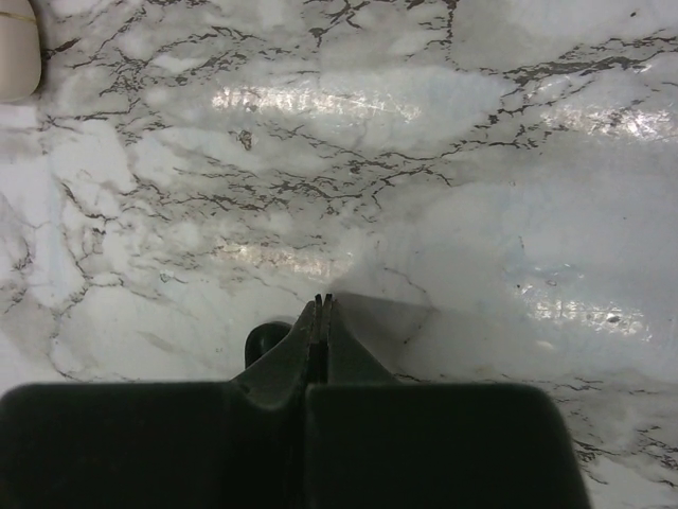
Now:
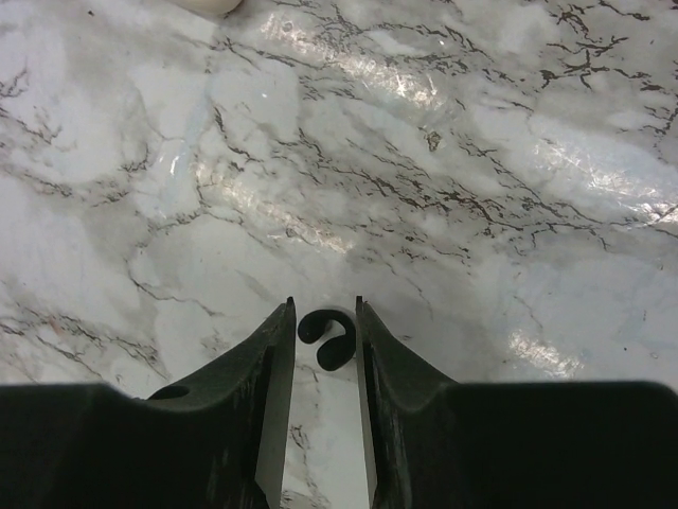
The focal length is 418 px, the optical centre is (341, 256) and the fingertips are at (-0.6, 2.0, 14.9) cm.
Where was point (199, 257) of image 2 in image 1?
[102, 329]
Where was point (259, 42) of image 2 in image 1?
[73, 109]
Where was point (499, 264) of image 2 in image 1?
[355, 239]
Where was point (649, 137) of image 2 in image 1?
[438, 52]
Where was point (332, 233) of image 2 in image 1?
[198, 265]
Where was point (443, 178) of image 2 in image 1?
[269, 172]
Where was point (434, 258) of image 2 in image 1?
[294, 255]
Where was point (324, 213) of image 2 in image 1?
[184, 248]
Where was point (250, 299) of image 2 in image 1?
[157, 356]
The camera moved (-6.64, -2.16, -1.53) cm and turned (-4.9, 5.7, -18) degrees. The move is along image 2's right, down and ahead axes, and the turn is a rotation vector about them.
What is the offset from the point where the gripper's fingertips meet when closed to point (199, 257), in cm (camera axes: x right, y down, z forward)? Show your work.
In image 1: (102, 329)
Lens distortion: small
Corrected for the turn = (102, 329) rotated by (4.9, -5.7, 18) degrees = (39, 208)
Shift in x = 39 − 199 = -160 px
Pixels from centre = 39 − 341 = -302 px
Depth = (focal length × move right − pixels from centre × move ahead) / shift = (418 × (-6.64) − (-302) × (-1.53)) / (-160) = (-2775.52 − 462.06) / (-160) = -3237.58 / (-160) = 20.2 cm
Right of the camera = (x − centre x) × depth / focal length = (199 − 341) × 20.2 / 418 = -6.9 cm
Down from the camera = (y − centre y) × depth / focal length = (257 − 256) × 20.2 / 418 = 0.0 cm
From the fingertips = (right, down, depth) − fingertips = (-6.9, 0.0, 20.2) − (-0.6, 2.0, 14.9) = (-6.3, -2.0, 5.3) cm
Would closing now pinch that exact spot? no
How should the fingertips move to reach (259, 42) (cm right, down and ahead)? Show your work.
In image 1: (73, 109)
Lens distortion: small
Corrected for the turn = (73, 109) rotated by (4.9, -5.7, 18) degrees = (70, -37)
Shift in x = 70 − 259 = -189 px
Pixels from centre = 70 − 341 = -271 px
Depth = (focal length × move right − pixels from centre × move ahead) / shift = (418 × (-6.64) − (-271) × (-1.53)) / (-189) = (-2775.52 − 414.63) / (-189) = -3190.15 / (-189) = 16.9 cm
Right of the camera = (x − centre x) × depth / focal length = (259 − 341) × 16.9 / 418 = -3.3 cm
Down from the camera = (y − centre y) × depth / focal length = (42 − 256) × 16.9 / 418 = -8.7 cm
From the fingertips = (right, down, depth) − fingertips = (-3.3, -8.7, 16.9) − (-0.6, 2.0, 14.9) = (-2.7, -10.7, 2.0) cm
Would closing now pinch that exact spot? no
